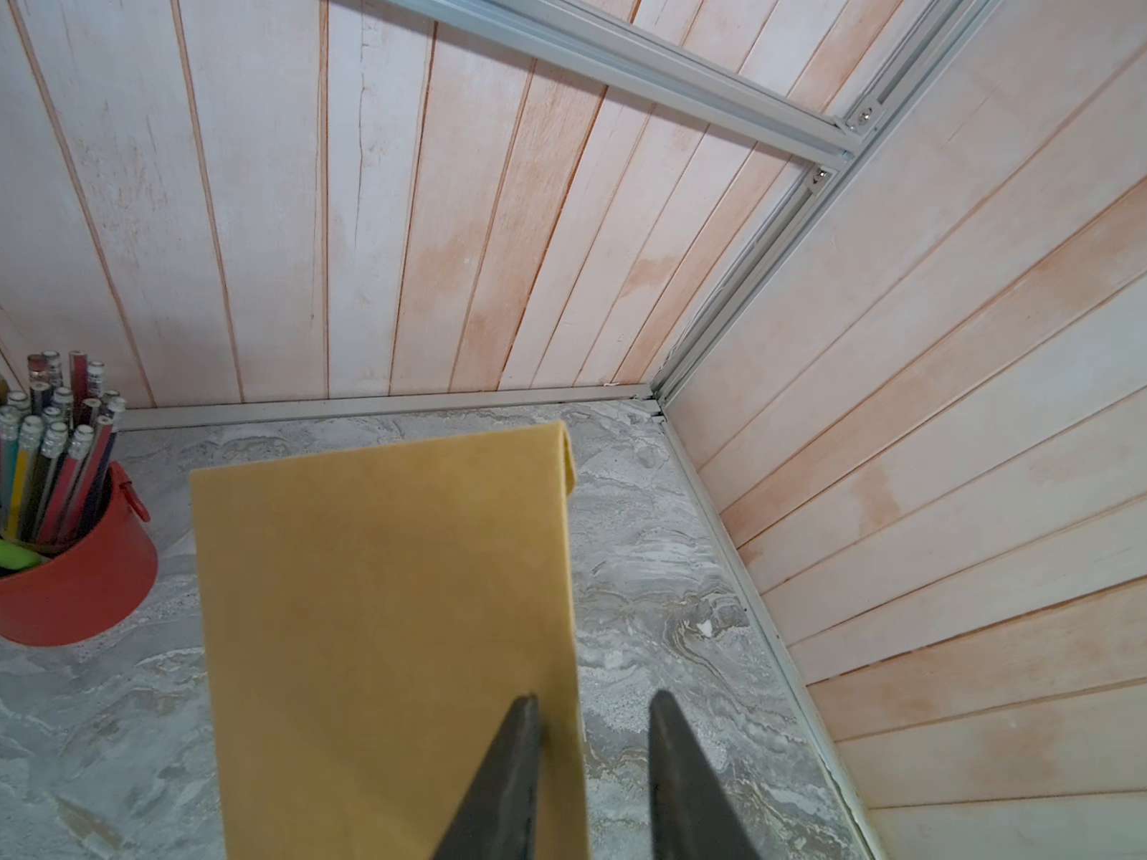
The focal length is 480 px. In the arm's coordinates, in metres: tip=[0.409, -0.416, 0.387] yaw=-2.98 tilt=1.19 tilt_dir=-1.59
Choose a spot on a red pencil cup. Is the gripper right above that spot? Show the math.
Red pencil cup: pixel (54, 604)
Where the gripper would land: (594, 712)
Gap right in the image ≈ -0.225 m
Gap up in the image ≈ 0.091 m
Image right, in the arm's axes = (cos(yaw), sin(yaw)) = (cos(-2.98), sin(-2.98)) = (-0.987, -0.161)
Image up, in the arm's axes = (-sin(yaw), cos(yaw)) = (0.161, -0.987)
Move = gap right * image right + gap up * image up = -0.225 * (-0.987, -0.161) + 0.091 * (0.161, -0.987) = (0.237, -0.054) m
Target = tip + move = (0.409, -0.416) + (0.237, -0.054) = (0.646, -0.470) m
Distance to move = sqrt(0.237^2 + (-0.054)^2) = 0.243 m
Lined up (within 0.02 m)? 0.243 >= 0.02, so no
